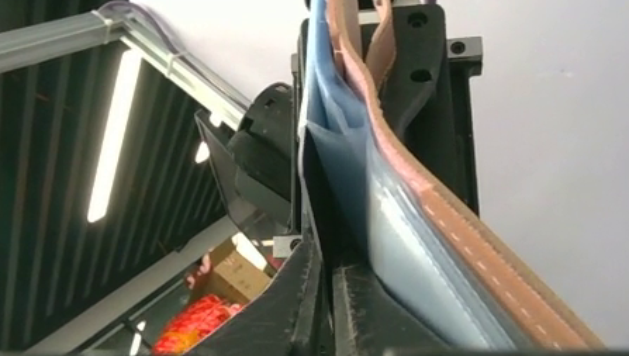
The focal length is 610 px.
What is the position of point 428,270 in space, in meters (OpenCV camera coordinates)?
(0.020, 0.016, 0.105)

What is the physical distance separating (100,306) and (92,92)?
1924 millimetres

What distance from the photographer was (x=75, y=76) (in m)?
2.703

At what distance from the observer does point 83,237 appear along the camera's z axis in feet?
11.804

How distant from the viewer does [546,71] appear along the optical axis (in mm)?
562

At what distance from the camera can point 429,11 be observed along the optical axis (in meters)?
0.228

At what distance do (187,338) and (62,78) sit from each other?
1.902 metres

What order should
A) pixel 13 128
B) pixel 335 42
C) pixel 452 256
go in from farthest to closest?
pixel 13 128 → pixel 335 42 → pixel 452 256

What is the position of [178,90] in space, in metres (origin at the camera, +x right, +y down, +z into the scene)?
(-0.768, -0.495, 3.488)

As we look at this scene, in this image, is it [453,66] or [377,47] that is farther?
[453,66]

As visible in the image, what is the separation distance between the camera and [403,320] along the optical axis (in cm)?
9.4

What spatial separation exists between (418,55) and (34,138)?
9.347 feet

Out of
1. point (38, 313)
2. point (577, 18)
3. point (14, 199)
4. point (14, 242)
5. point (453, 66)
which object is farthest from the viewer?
point (38, 313)

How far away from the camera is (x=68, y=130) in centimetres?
289.9

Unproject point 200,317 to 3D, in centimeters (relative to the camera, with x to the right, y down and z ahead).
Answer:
(-74.3, 91.6, 402.4)

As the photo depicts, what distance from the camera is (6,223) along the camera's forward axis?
9.669 feet

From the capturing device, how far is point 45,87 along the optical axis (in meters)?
2.625

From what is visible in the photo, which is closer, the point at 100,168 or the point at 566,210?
the point at 566,210

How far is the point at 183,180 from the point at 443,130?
13.458ft

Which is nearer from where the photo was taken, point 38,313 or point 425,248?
point 425,248

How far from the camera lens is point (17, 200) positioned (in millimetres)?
2914

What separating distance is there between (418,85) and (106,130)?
119.02 inches

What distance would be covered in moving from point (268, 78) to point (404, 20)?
0.528m
